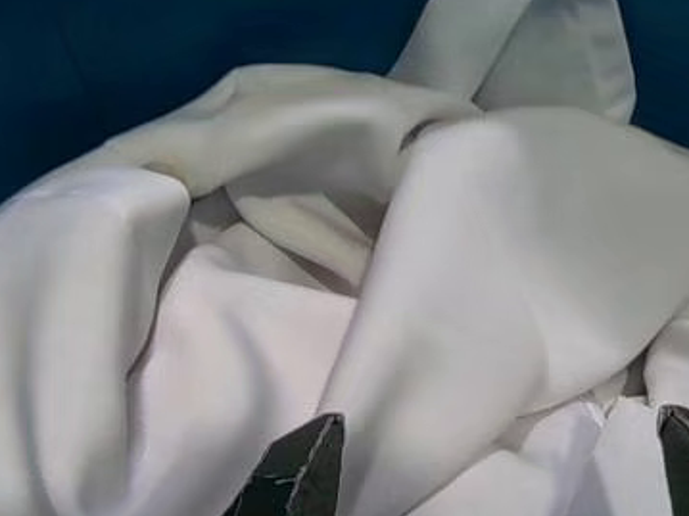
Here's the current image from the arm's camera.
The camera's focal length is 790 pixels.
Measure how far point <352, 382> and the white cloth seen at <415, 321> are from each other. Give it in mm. Around 18 mm
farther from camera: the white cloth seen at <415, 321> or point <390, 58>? Point <390, 58>
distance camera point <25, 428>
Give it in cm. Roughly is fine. Around 12 cm
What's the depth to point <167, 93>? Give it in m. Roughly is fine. Around 0.18 m
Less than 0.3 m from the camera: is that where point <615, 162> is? Yes
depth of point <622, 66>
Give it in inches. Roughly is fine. Around 7 in
